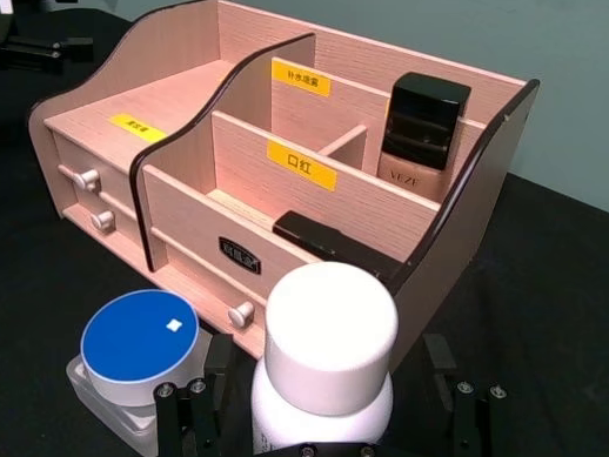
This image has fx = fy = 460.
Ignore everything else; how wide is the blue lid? Probably around 5.3 cm.
